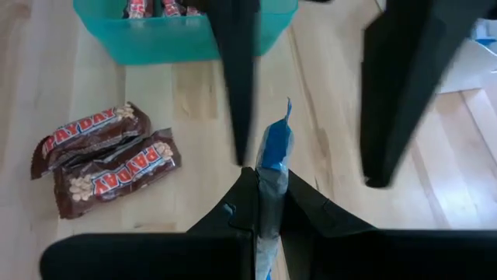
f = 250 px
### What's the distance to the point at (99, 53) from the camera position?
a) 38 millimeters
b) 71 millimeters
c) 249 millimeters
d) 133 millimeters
c)

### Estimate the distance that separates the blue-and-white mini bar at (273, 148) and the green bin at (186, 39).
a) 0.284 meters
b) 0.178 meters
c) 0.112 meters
b)

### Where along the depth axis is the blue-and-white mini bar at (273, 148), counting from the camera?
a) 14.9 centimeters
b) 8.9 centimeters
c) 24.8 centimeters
b)

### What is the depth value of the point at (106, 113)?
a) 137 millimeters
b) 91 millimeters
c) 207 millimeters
c)

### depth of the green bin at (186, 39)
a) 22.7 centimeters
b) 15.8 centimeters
a)

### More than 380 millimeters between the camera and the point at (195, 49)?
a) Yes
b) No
b)

